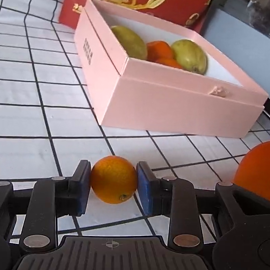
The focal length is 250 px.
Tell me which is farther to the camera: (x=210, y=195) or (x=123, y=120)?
(x=123, y=120)

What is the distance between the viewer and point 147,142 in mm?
234

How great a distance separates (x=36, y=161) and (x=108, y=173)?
61 millimetres

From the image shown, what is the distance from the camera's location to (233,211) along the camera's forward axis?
0.08 m

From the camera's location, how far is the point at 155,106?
0.747 ft

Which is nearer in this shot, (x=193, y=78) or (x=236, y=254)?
(x=236, y=254)

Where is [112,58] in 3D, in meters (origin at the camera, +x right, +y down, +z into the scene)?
(-0.019, -0.066, 0.212)

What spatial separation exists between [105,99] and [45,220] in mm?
155

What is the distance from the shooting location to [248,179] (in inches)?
7.15

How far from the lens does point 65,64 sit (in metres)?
0.29

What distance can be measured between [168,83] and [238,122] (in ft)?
0.40

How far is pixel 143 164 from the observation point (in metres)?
0.14

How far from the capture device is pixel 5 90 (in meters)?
0.21

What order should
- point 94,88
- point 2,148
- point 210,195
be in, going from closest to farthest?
point 210,195 → point 2,148 → point 94,88

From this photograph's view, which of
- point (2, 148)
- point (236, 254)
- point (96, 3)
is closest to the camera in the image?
point (236, 254)

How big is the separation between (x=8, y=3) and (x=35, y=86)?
19.6 centimetres

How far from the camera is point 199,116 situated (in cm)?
25.5

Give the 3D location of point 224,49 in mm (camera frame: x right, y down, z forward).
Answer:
(174, -158, 444)

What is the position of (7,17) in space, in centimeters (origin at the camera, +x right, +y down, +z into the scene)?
(-19.2, -17.6, 32.0)

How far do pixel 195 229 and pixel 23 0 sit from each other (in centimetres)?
39.9

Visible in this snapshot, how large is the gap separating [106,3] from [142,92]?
0.652ft

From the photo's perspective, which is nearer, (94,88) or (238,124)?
(94,88)

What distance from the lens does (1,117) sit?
0.597 ft
